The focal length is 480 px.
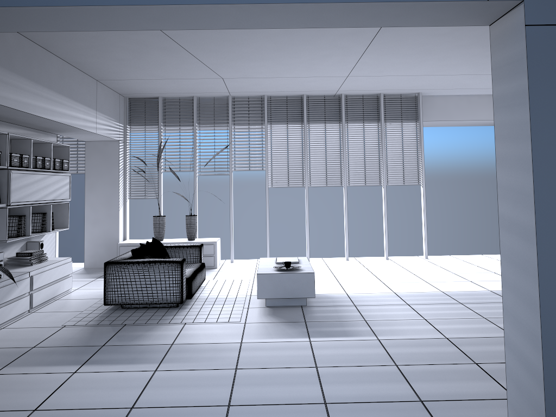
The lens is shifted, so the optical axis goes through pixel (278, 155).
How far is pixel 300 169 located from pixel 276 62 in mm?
2806

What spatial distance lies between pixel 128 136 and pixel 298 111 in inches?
125

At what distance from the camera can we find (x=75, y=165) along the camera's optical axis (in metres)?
8.88

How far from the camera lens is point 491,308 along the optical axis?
5.20m

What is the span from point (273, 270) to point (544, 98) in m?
3.69

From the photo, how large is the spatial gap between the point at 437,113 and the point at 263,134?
338cm

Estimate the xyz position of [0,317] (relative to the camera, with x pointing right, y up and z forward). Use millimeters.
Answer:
(-2761, -1620, 4767)

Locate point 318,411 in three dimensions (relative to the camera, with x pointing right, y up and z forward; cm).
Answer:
(24, -155, 289)

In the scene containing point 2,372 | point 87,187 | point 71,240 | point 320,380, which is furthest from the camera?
point 71,240

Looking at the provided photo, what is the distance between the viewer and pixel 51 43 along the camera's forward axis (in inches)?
217

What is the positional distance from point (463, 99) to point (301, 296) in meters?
5.73

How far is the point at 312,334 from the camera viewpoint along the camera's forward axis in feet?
14.4

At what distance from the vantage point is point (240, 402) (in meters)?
3.03

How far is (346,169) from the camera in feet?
28.8

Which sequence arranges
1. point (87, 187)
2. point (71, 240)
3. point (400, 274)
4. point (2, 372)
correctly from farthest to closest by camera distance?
point (71, 240), point (87, 187), point (400, 274), point (2, 372)

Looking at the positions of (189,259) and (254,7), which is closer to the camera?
(254,7)

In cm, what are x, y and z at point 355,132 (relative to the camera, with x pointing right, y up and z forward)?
(145, 43, 893)

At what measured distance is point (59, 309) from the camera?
549 cm

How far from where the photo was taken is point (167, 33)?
526 centimetres

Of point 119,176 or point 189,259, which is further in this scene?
point 119,176

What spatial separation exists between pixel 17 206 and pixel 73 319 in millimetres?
1588

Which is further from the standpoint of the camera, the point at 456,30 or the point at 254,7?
the point at 456,30

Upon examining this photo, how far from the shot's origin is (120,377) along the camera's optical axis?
3465mm
